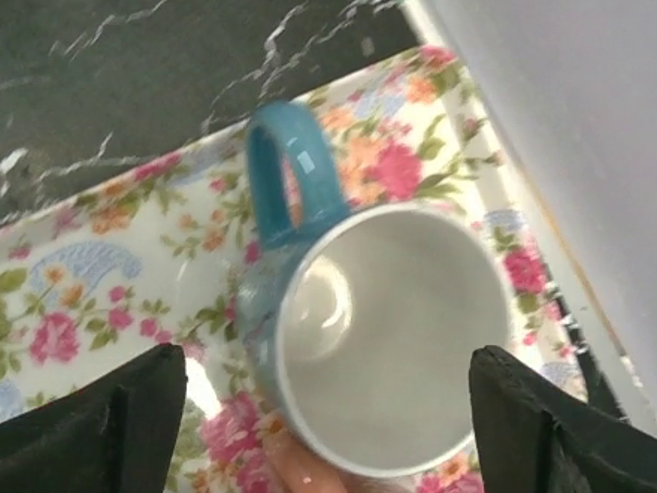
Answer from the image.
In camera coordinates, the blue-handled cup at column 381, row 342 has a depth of 25.8 centimeters.
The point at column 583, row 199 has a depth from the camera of 32.7 centimeters.
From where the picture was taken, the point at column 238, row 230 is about 27.8 centimeters away.
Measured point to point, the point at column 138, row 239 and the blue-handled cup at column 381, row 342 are 10.6 centimeters apart.
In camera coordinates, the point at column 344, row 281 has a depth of 27.6 centimeters.
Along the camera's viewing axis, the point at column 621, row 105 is 27.1 centimeters out.
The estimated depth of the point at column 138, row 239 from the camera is 26.4 centimeters.
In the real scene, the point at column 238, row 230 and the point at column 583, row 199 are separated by 17.6 centimeters, point to point.
